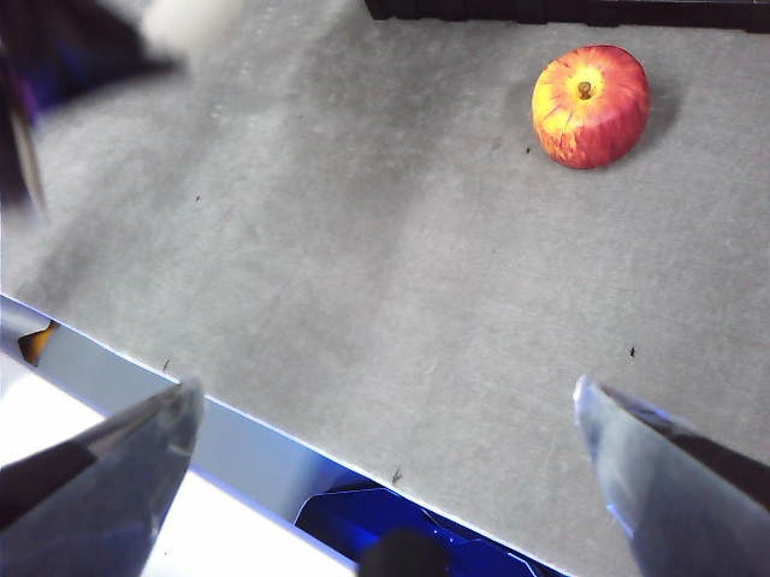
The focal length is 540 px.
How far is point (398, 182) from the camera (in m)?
0.43
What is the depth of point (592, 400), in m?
0.13
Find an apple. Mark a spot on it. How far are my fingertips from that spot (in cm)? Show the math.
Where the fingertips would meet: at (394, 391), depth: about 13.4 cm
Apple: at (592, 93), depth: about 32.9 cm
Forward = object depth - fingertip depth = 32.9 - 13.4 = 19.5 cm
Right of the fingertips: about 11.9 cm
Down from the fingertips: about -14.3 cm
Total distance = sqrt(forward^2 + right^2 + down^2) = sqrt(19.5^2 + 11.9^2 + (-14.3)^2) = 27.0 cm
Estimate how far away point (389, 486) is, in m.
0.34
